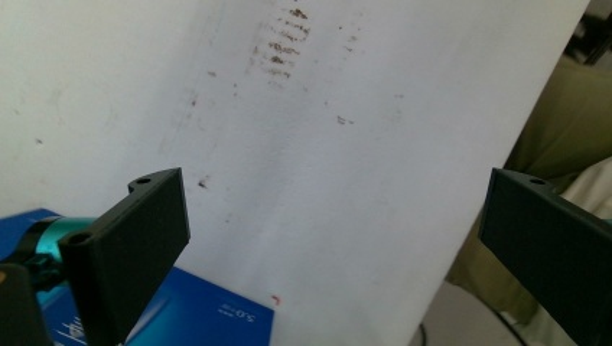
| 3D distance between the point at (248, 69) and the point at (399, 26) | 0.142 m |
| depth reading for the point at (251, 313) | 0.292 m |
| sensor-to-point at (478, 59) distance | 0.288 m |
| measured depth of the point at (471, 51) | 0.287 m |
